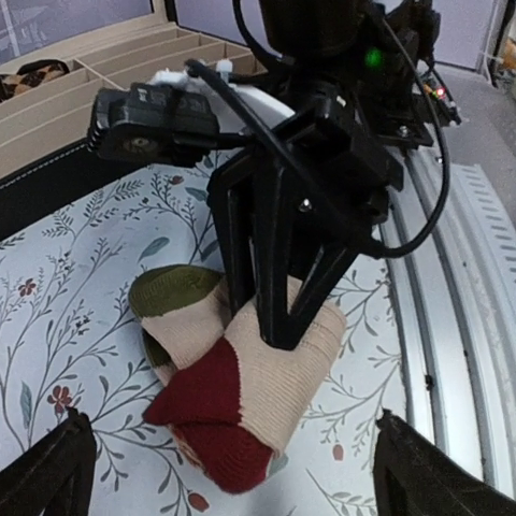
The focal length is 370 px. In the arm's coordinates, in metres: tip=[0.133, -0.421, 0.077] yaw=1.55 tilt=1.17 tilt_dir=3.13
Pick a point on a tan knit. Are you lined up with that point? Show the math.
Tan knit: pixel (281, 381)
Where the gripper would land if lowered vertically: (233, 449)
Error right in the image ≈ 0.018 m
Error up in the image ≈ 0.031 m
Image right, in the arm's axes = (cos(yaw), sin(yaw)) = (cos(1.55), sin(1.55)) = (0.021, 1.000)
Image up, in the arm's axes = (-sin(yaw), cos(yaw)) = (-1.000, 0.021)
Move = error right · image right + error up · image up = 0.018 · (0.021, 1.000) + 0.031 · (-1.000, 0.021) = (-0.031, 0.019) m
New position = tip + move = (0.133, -0.421) + (-0.031, 0.019) = (0.102, -0.402) m
Length of the move = √((-0.031)² + 0.019²) = 0.036 m
Lined up (within 0.02 m)? 0.036 ≥ 0.02, so no
